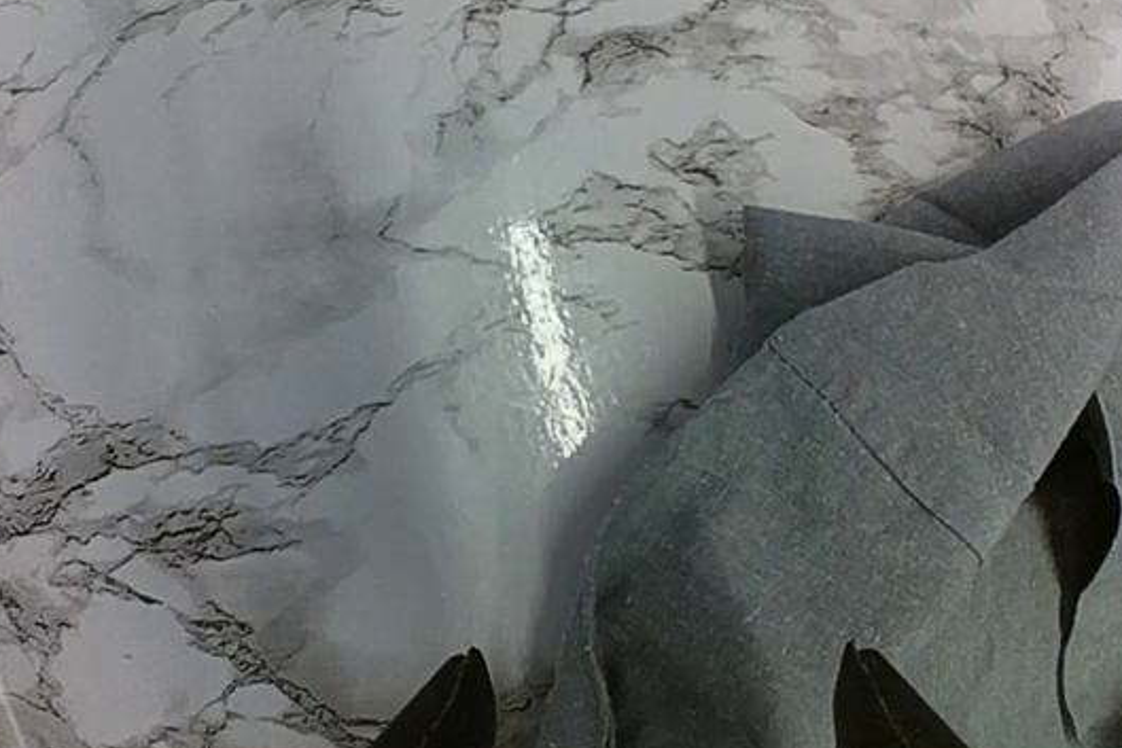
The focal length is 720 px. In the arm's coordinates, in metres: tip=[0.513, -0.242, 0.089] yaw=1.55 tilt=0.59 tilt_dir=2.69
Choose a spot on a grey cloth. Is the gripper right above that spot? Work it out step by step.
Grey cloth: pixel (840, 501)
Spot straight below the gripper: (603, 604)
Offset right in the image: about 0.044 m
Offset up in the image: about 0.022 m
Image right, in the arm's axes = (cos(yaw), sin(yaw)) = (cos(1.55), sin(1.55)) = (0.021, 1.000)
Image up, in the arm's axes = (-sin(yaw), cos(yaw)) = (-1.000, 0.021)
Move = offset right * image right + offset up * image up = 0.044 * (0.021, 1.000) + 0.022 * (-1.000, 0.021) = (-0.021, 0.044) m
Goal = tip + move = (0.513, -0.242) + (-0.021, 0.044) = (0.492, -0.198) m
Distance to move = sqrt((-0.021)^2 + 0.044^2) = 0.049 m
Lined up (within 0.02 m)? 0.049 >= 0.02, so no
